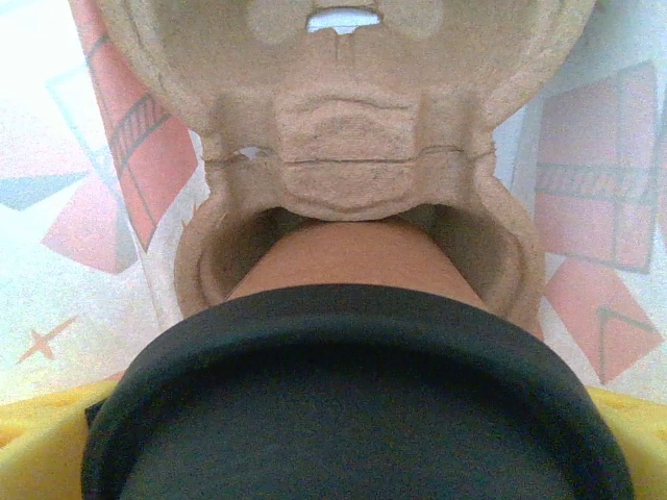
<question>What's farther from the viewpoint: the point at (524, 184) or the black-lidded cup at (354, 406)? Tell me briefly.</question>
<answer>the point at (524, 184)</answer>
<question>What's farther from the viewpoint: the point at (489, 33) or the point at (13, 346)? Tell me briefly.</question>
<answer>the point at (13, 346)</answer>
<question>What's farther from the viewpoint: the point at (586, 81) or the point at (6, 342)? Tell me briefly.</question>
<answer>the point at (6, 342)</answer>
<question>What's farther from the viewpoint: the point at (261, 98) or the point at (121, 259)? Tell me briefly.</question>
<answer>the point at (121, 259)</answer>
